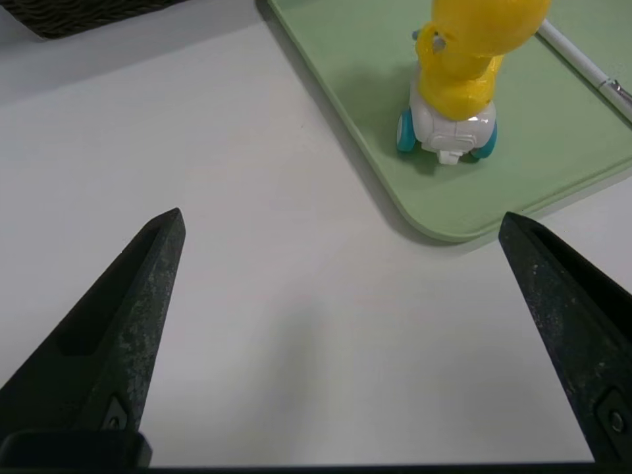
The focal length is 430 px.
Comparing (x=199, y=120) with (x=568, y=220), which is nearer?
(x=568, y=220)

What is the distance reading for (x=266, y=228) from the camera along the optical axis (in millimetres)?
248

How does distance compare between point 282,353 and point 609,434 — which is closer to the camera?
point 609,434

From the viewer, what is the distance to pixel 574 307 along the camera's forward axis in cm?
9.1

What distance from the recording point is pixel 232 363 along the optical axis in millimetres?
216

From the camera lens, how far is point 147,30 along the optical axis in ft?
1.04

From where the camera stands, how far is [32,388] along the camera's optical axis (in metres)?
0.07

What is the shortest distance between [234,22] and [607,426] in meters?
0.34

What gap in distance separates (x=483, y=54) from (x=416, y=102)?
4.9cm

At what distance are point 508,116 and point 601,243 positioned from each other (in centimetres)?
9.9

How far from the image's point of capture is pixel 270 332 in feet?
0.73

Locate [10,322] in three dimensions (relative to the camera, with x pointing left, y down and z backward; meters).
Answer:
(0.164, 0.046, -0.223)

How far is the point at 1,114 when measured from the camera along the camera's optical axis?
0.28 metres

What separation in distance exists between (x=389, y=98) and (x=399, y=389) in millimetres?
187

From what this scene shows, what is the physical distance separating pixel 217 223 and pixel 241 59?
0.13 metres

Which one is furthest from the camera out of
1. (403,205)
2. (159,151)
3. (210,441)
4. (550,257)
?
(159,151)

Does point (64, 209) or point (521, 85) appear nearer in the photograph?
point (64, 209)

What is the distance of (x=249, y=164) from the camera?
267mm

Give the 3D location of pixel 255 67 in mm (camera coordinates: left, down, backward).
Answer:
(43, -121, -302)

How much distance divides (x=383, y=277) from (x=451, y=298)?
0.04 meters

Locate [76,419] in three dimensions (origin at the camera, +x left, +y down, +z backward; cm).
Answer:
(3.6, 2.7, -6.2)

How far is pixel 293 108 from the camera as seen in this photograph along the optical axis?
0.29 meters

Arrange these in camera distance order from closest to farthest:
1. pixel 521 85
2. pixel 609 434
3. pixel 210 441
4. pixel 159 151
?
pixel 609 434 → pixel 210 441 → pixel 159 151 → pixel 521 85
